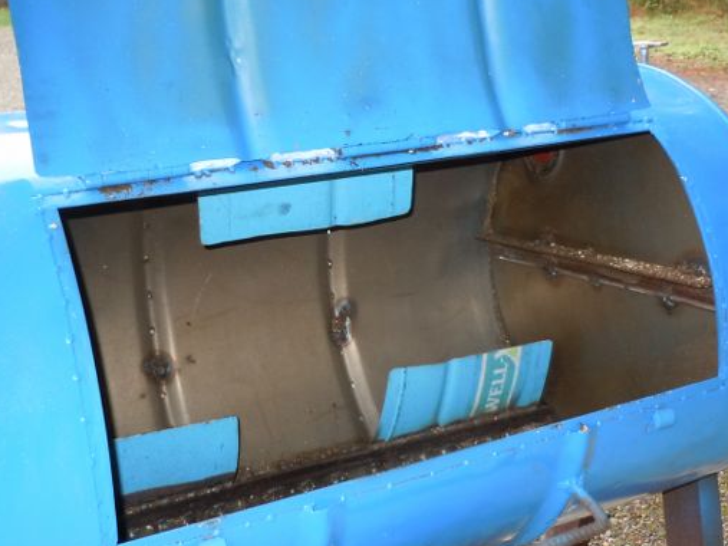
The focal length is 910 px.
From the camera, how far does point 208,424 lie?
183cm

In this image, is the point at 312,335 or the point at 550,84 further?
the point at 312,335

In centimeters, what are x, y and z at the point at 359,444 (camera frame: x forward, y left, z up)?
(220, 1, -41)

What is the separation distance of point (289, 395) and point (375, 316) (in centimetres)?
30

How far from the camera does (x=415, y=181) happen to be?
2351mm

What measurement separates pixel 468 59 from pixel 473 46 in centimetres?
2

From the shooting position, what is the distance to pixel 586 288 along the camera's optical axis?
213cm

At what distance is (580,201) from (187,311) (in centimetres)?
96

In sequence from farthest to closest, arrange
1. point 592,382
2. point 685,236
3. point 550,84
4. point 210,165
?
point 592,382 → point 685,236 → point 550,84 → point 210,165

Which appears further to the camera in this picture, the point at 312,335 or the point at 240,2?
the point at 312,335

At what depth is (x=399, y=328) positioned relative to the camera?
7.77ft

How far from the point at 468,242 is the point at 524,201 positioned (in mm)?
230

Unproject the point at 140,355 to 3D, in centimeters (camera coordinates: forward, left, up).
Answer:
(211, 53, -19)

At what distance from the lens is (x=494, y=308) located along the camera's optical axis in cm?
246

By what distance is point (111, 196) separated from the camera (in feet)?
3.96

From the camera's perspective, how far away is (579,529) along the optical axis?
141 cm

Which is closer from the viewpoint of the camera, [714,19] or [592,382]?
[592,382]

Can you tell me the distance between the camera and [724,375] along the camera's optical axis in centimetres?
153

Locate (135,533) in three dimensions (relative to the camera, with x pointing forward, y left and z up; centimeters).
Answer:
(181, 46, -52)

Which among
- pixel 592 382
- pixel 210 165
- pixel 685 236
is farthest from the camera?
pixel 592 382

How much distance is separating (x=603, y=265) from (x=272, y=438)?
0.86m

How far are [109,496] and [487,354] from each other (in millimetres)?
1067

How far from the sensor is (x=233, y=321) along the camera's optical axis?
2.20m
